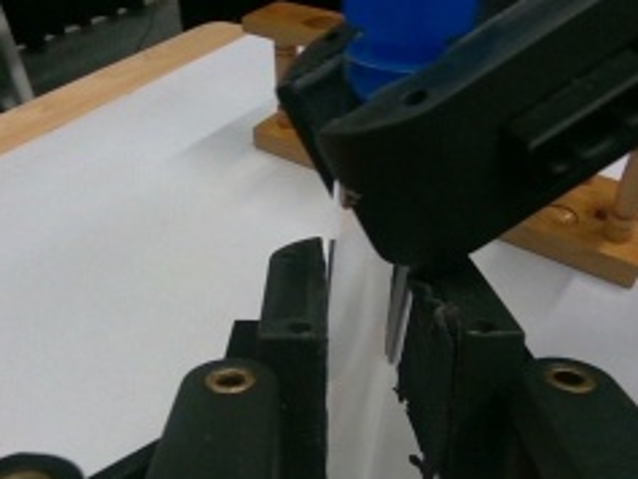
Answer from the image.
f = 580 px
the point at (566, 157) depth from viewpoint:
7.2 cm.
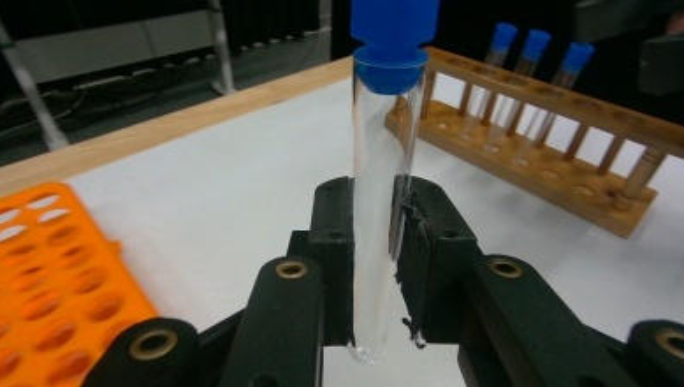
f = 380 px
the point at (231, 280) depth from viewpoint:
26.1 cm.
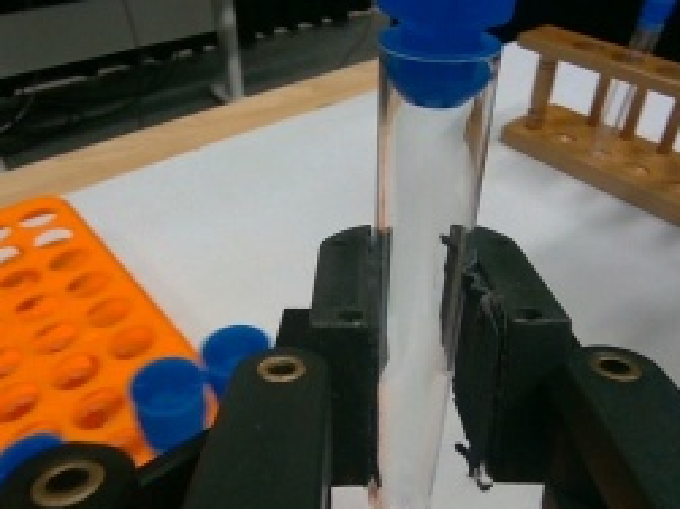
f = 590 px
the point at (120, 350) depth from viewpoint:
23.3 cm.
